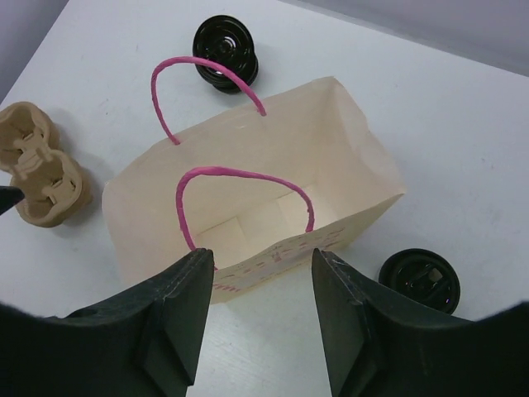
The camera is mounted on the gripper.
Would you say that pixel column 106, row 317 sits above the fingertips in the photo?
no
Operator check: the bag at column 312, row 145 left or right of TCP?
right
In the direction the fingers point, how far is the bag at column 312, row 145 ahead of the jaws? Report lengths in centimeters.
20.6 cm
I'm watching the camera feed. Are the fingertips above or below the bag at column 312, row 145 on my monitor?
below
